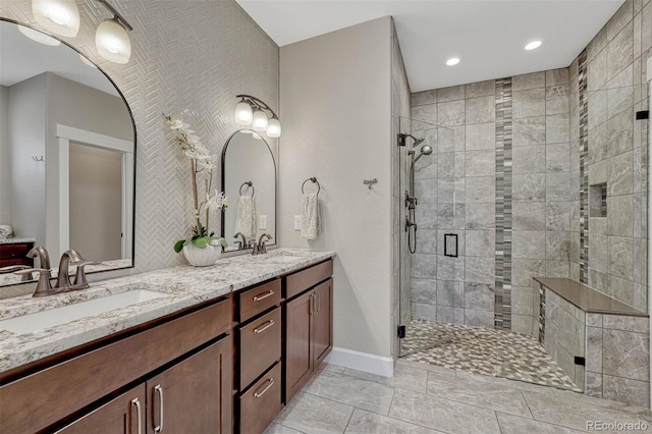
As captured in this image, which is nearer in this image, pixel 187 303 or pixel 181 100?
pixel 187 303

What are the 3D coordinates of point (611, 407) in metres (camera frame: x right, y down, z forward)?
(1.83, 1.22, 1.83)

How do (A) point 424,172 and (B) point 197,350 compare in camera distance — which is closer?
(B) point 197,350

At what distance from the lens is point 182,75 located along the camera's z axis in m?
1.72

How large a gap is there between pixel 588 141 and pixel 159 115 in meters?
3.45

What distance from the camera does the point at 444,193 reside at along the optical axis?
9.90ft

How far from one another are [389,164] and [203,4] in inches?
64.9

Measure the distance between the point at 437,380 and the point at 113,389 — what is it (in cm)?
208

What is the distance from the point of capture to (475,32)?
7.95ft

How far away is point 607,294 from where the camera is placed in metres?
2.27

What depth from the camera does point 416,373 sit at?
224 centimetres

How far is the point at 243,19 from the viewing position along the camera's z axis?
222 centimetres

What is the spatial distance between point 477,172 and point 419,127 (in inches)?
39.2

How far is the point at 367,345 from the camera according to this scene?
2.28 m

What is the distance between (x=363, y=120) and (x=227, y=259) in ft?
4.88

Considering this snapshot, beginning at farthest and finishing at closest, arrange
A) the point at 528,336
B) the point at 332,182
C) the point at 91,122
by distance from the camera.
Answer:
1. the point at 528,336
2. the point at 332,182
3. the point at 91,122

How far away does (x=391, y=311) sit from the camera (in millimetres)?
2240

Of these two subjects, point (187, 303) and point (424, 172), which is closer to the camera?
point (187, 303)

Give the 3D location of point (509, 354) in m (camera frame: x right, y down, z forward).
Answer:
(1.65, 1.23, 2.56)

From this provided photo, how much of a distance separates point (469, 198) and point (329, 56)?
7.13ft

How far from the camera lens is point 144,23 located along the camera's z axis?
4.94 feet

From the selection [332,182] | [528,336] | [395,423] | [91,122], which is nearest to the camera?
[91,122]

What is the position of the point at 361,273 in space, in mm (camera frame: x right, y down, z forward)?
(284, 457, 2312)
